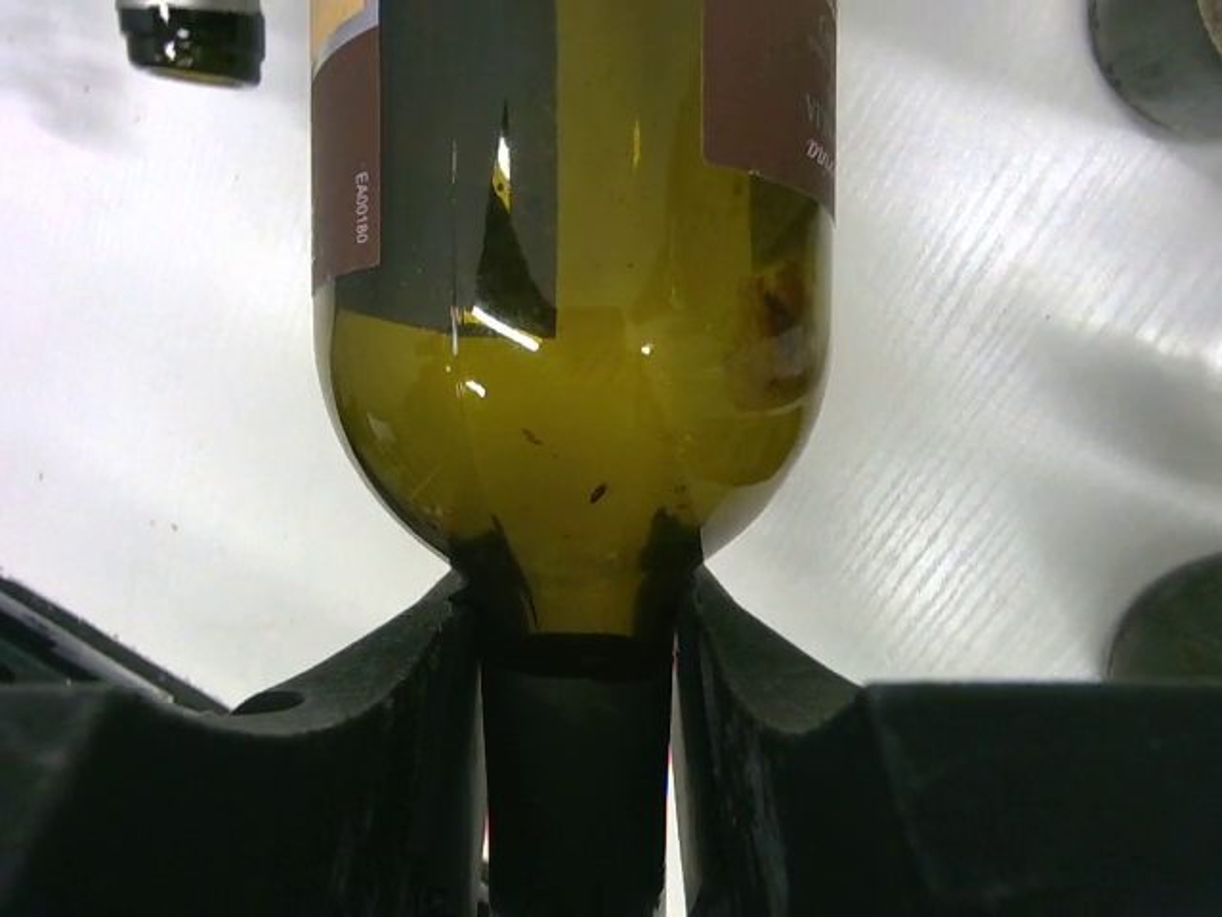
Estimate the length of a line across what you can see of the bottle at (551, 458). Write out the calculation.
True size ≈ 5.9 cm
Opposite edges: (354, 458), (793, 458)
Size in pixels = 793 - 354 = 439 px
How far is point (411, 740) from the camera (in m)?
0.078
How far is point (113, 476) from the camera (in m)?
0.276
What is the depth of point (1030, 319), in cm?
20.0
